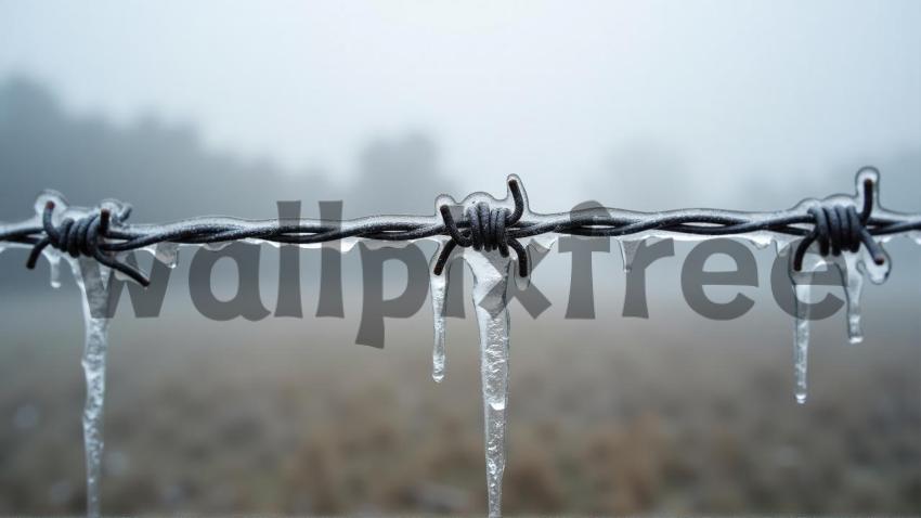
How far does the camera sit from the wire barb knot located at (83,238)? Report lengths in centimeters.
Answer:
15.3 centimetres
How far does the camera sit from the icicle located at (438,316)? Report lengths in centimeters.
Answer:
16.0 centimetres
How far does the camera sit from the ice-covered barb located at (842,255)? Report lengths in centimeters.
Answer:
15.3 centimetres
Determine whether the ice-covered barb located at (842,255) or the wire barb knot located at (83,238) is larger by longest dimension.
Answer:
the ice-covered barb
